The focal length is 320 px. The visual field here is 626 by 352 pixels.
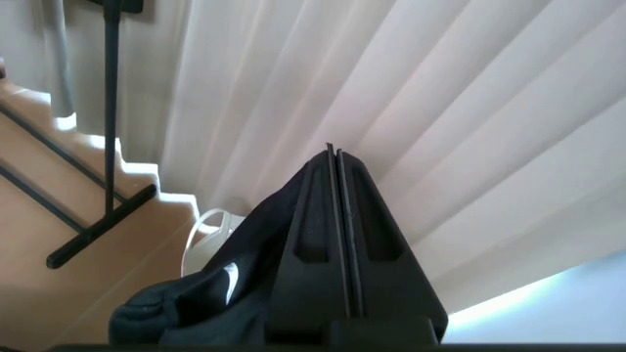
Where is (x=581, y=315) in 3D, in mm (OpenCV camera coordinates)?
(484, 246, 562)

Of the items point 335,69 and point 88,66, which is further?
point 88,66

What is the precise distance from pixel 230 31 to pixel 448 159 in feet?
1.838

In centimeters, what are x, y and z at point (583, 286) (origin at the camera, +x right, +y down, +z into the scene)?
(51.4, 20.4, 59.2)

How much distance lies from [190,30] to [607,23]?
2.434ft

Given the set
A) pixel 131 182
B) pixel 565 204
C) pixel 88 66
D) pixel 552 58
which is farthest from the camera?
pixel 131 182

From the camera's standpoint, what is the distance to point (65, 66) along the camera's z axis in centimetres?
101.8

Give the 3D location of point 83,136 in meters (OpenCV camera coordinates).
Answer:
(-0.861, -0.158, 1.190)

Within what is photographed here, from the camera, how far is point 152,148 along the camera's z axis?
45.05 inches

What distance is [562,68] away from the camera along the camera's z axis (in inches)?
18.08

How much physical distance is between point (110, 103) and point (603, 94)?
89.6 centimetres

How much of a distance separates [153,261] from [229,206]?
0.990 ft

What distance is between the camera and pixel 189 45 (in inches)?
29.23

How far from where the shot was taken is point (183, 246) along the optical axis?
1.116 meters

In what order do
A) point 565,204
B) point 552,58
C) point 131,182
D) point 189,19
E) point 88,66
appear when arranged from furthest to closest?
point 131,182, point 88,66, point 189,19, point 565,204, point 552,58

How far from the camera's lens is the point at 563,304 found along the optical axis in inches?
23.76

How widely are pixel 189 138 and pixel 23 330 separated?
0.648 meters

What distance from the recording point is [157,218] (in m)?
1.134

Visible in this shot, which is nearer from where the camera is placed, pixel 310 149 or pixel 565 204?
pixel 565 204

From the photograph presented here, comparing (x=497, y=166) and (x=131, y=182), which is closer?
(x=497, y=166)

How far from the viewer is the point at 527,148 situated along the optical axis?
0.541 metres

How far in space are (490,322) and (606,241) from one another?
1.031 feet

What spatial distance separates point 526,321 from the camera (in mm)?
657
